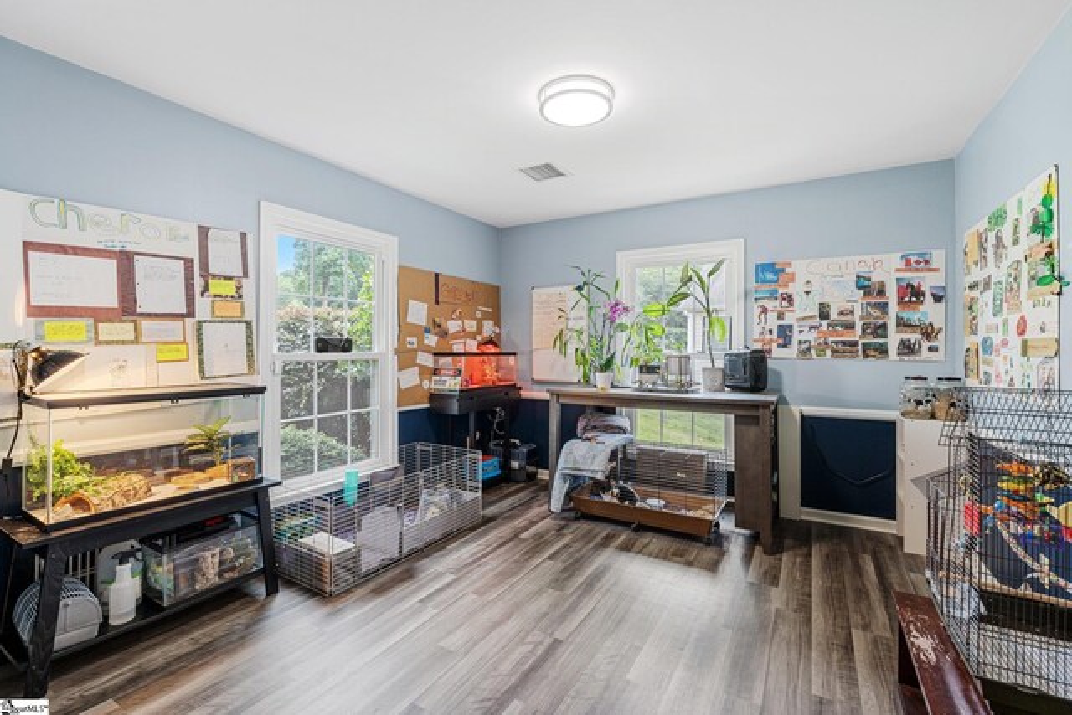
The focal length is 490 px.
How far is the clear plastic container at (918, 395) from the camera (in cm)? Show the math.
Edges: (919, 375), (919, 419)
Physical size ≈ 26.2 cm
Apparent size = 419 − 375 = 44 px
Distance from the camera = focal length × physical size / apparent size = 490 × 26.2 / 44 = 291.8 cm
